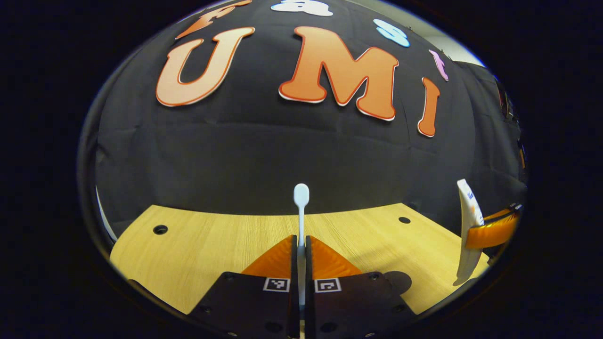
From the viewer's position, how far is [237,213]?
0.447 metres

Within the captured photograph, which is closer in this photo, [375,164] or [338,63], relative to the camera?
[338,63]

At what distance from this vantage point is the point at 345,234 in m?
0.407

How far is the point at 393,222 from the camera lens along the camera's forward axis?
1.523 feet

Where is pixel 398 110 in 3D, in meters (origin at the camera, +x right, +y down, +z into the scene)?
(0.362, -0.261, 0.430)

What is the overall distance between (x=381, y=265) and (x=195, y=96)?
0.706 meters

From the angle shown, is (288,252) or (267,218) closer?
(288,252)

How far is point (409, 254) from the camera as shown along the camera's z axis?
11.27 inches

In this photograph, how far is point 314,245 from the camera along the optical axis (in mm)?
123

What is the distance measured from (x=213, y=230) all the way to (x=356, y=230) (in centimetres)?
44.1

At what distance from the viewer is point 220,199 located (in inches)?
16.33

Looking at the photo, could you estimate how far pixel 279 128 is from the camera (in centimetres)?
38.2

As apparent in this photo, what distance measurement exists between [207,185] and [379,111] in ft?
1.995

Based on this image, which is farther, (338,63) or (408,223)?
(408,223)

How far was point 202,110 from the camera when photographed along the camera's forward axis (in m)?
0.312

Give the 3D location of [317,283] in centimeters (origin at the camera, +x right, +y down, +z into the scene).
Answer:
(1.0, 7.3, 6.4)

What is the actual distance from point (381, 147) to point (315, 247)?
48.0 cm

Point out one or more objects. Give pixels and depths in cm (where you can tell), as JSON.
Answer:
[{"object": "toothpaste", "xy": [468, 221]}, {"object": "toothbrush", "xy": [301, 207], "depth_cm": 16.1}]
